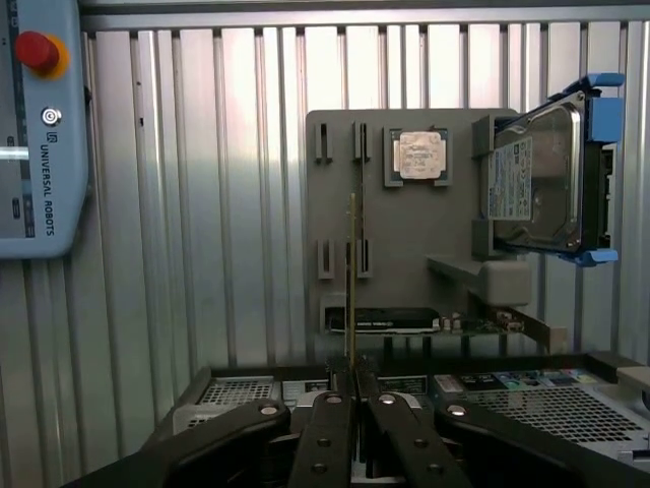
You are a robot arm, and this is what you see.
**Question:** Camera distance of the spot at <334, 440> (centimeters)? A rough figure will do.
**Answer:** About 8 centimetres

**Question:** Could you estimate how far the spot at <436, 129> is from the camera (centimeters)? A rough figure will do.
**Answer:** About 38 centimetres

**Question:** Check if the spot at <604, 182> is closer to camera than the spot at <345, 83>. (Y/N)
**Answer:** Y

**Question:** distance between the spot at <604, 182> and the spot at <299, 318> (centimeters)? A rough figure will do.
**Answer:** About 28 centimetres

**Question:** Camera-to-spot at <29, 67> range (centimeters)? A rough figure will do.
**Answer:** About 33 centimetres

